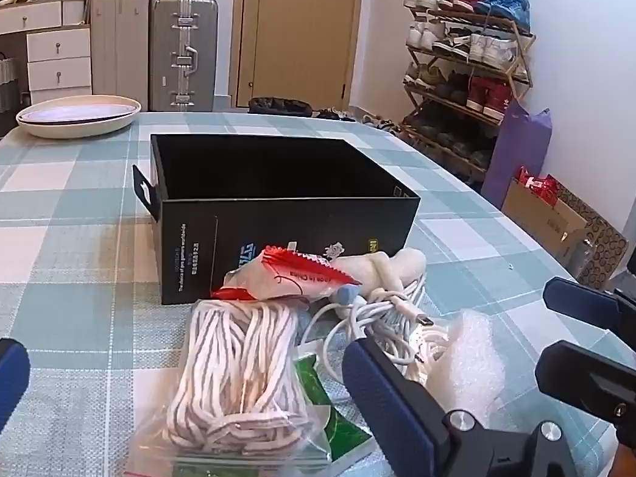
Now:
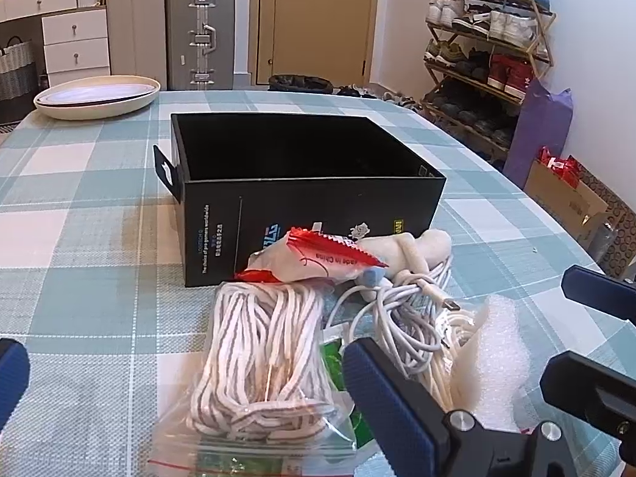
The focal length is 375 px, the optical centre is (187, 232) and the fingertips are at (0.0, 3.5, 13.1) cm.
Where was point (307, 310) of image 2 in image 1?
[282, 327]
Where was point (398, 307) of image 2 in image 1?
[371, 323]
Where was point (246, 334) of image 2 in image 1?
[221, 349]
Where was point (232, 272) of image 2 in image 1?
[208, 290]
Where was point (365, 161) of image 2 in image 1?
[341, 182]
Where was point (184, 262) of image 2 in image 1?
[160, 280]
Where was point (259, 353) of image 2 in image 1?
[233, 368]
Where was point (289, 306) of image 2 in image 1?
[264, 322]
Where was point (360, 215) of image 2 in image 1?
[335, 235]
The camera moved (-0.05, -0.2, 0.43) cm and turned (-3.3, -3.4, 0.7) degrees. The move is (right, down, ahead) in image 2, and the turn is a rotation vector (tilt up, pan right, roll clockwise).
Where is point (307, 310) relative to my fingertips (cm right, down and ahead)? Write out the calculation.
In image 1: (282, 327)
Lens distortion: small
With the camera's turn undone = (282, 327) rotated by (3.3, 3.4, -0.7) degrees = (306, 304)
Shift in y = 304 − 310 = -6 px, too small to triangulate
Depth by eye ≈ 16.7 cm
Right of the camera ≈ 5.7 cm
Down from the camera ≈ 3.7 cm
Offset = (right, down, depth) − fingertips = (5.7, 3.7, 16.7) − (0.0, 3.5, 13.1) = (5.7, 0.2, 3.6) cm
If I closed now, would that point be between the fingertips? no
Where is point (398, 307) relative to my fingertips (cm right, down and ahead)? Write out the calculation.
In image 1: (371, 323)
Lens distortion: too large to triangulate
Depth by eye ≈ 16.8 cm
Right of the camera ≈ 10.8 cm
Down from the camera ≈ 3.9 cm
Offset = (right, down, depth) − fingertips = (10.8, 3.9, 16.8) − (0.0, 3.5, 13.1) = (10.8, 0.4, 3.7) cm
If I closed now, would that point be between the fingertips? no
